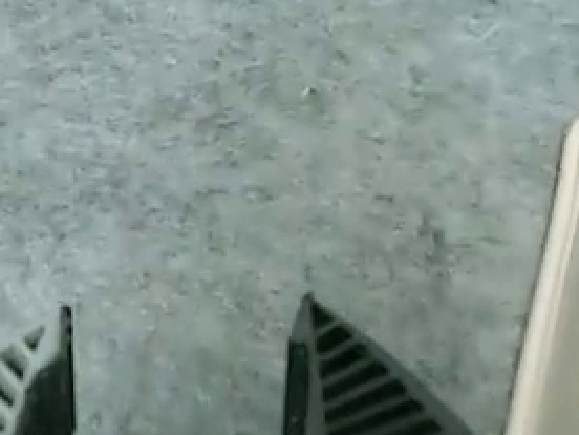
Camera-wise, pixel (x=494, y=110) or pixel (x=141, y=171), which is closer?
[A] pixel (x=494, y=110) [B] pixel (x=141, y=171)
B
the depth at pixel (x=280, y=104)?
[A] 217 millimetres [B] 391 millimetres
A
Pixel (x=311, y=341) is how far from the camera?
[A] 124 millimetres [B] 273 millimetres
A
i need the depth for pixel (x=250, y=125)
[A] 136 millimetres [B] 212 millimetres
B
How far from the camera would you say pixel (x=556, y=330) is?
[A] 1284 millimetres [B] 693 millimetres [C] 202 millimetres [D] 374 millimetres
C
